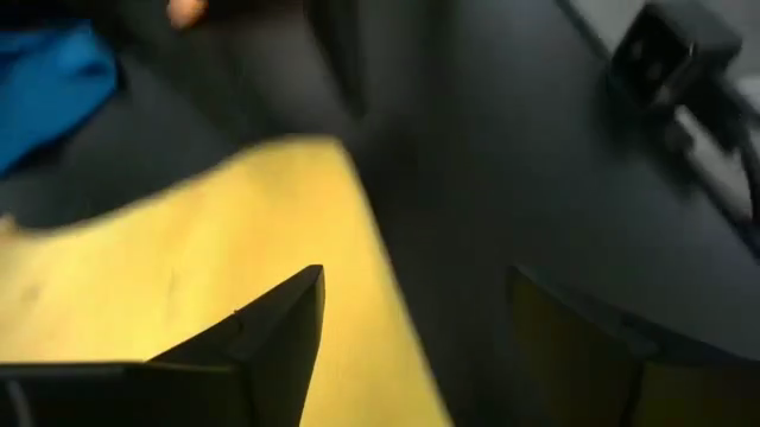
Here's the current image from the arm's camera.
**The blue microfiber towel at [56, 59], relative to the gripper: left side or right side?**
left

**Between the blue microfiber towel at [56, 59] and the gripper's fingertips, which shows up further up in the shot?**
the blue microfiber towel at [56, 59]

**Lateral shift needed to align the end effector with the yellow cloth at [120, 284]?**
13.9 cm to the left

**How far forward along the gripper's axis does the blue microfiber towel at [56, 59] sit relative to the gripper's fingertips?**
approximately 20.0 cm

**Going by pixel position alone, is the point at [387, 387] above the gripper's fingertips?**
no

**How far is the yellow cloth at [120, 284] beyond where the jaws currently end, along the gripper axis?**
approximately 6.7 cm

